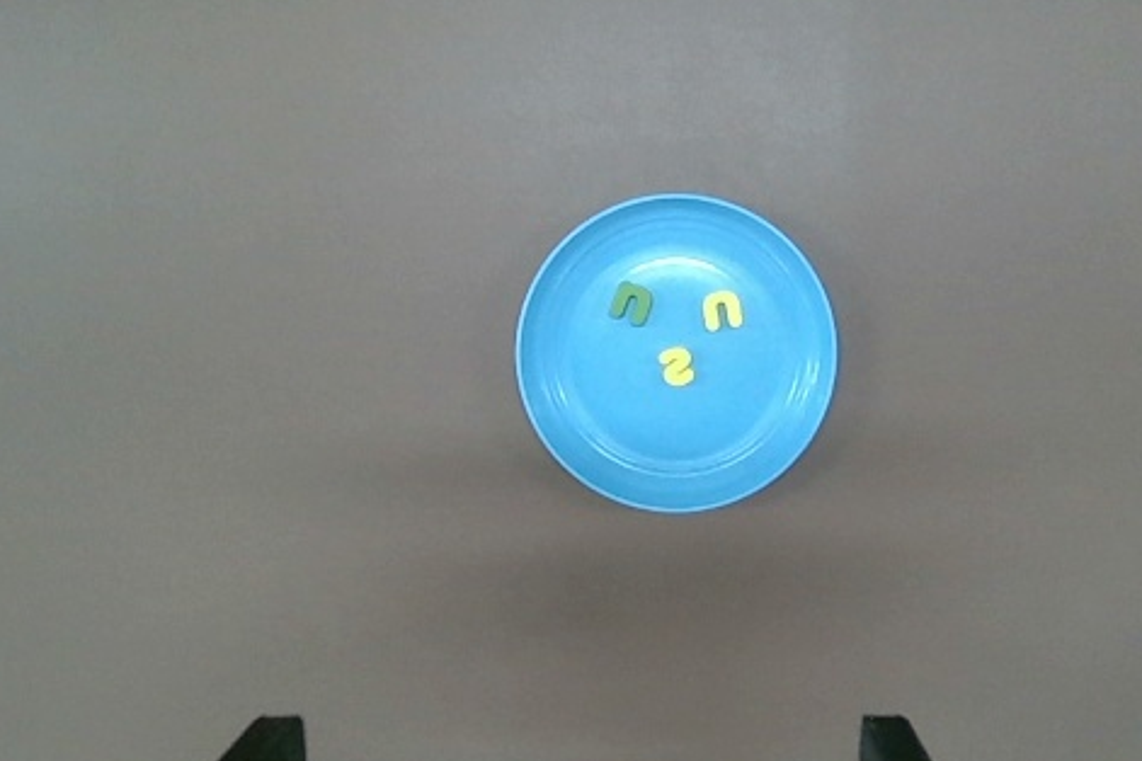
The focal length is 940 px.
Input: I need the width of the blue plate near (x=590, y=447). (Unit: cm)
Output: roughly 19.9 centimetres
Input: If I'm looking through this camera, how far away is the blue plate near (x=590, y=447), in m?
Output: roughly 0.599 metres
